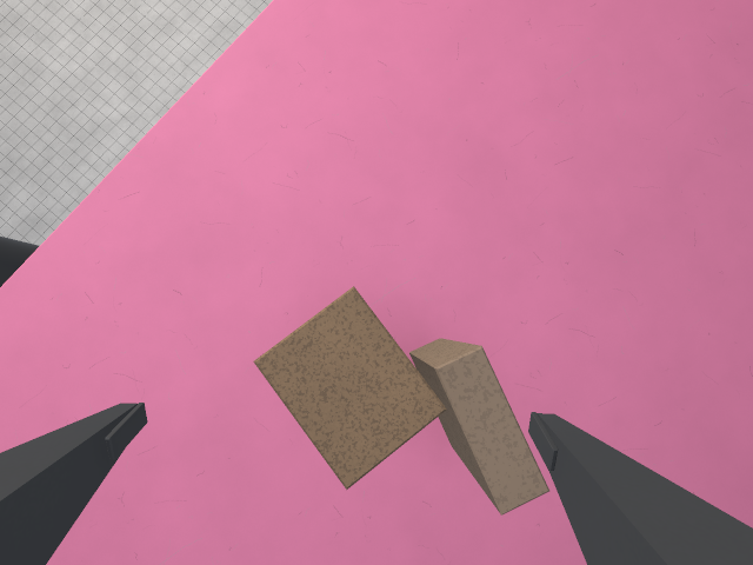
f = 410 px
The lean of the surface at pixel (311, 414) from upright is 90 deg.
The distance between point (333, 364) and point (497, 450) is 0.08 m.
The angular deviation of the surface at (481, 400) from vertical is 90 deg.
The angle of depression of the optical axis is 84 deg.
